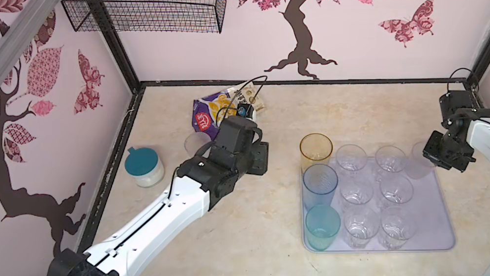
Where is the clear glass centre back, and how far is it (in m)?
(398, 229), 0.893 m
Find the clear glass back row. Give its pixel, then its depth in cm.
(392, 194), 95.6 cm
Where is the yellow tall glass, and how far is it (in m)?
(317, 149), 0.905 m
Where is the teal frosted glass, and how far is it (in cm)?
(322, 223), 89.7 cm
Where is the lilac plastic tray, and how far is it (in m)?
(373, 203), 0.949 m
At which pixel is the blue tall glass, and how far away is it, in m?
(316, 190), 0.817 m
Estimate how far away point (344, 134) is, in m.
1.085
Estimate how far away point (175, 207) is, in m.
0.515
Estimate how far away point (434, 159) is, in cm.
85.9
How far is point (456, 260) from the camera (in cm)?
86.2
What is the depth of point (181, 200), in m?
0.526
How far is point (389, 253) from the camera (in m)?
0.866
